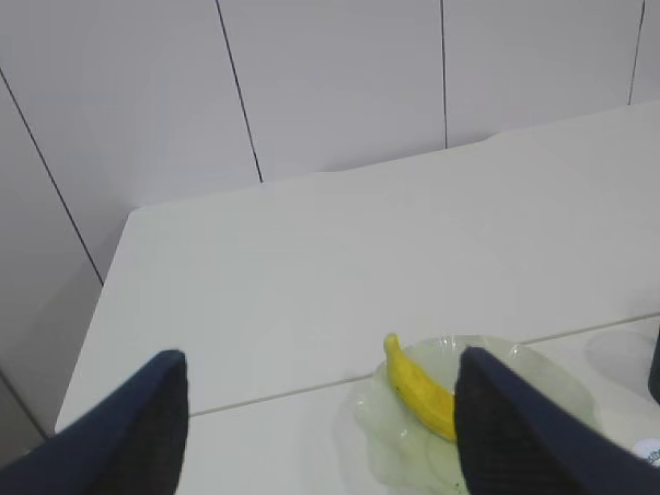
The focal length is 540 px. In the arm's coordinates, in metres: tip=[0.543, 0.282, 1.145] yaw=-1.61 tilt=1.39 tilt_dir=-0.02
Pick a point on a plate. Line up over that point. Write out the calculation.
Plate: at (397, 453)
Where the gripper would land: below the picture
Offset right in the picture ~ 0.036 m
Offset up in the picture ~ 0.255 m
Picture right, in the arm's axes = (cos(yaw), sin(yaw)) = (cos(-1.61), sin(-1.61)) = (-0.039, -0.999)
Picture up, in the arm's axes = (-sin(yaw), cos(yaw)) = (0.999, -0.039)
Move = offset right * picture right + offset up * picture up = 0.036 * (-0.039, -0.999) + 0.255 * (0.999, -0.039) = (0.253, -0.046) m
New position = tip + move = (0.543, 0.282) + (0.253, -0.046) = (0.796, 0.236) m
Distance to move = sqrt(0.253**2 + (-0.046)**2) = 0.257 m
Lined up already (within 0.02 m)? 0.257 >= 0.02, so no
